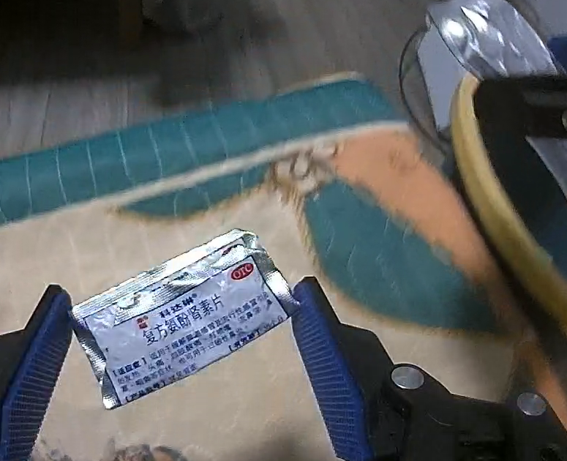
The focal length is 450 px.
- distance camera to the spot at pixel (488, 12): 15 cm
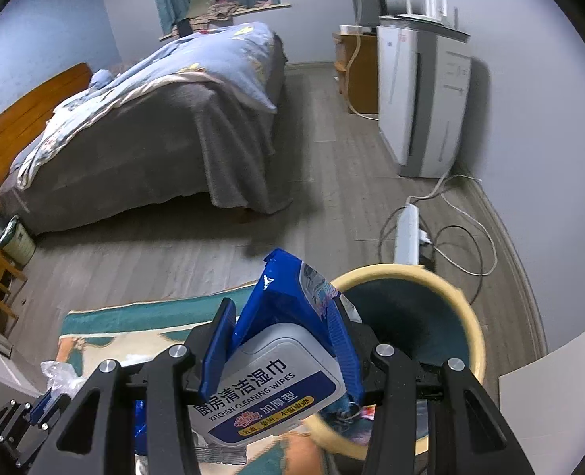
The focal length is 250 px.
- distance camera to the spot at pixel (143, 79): 49 cm
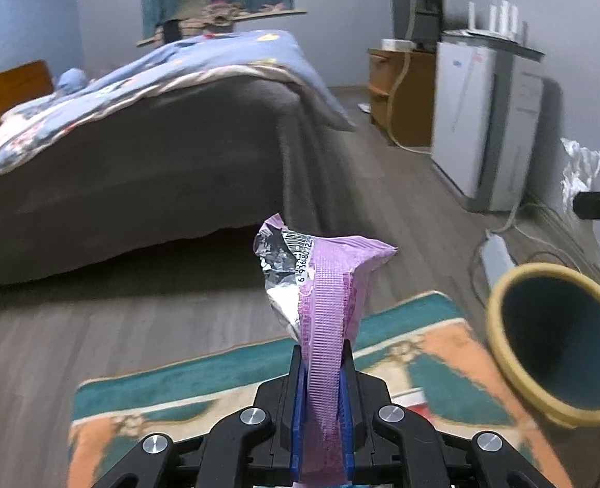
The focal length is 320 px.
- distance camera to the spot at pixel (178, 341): 68 cm
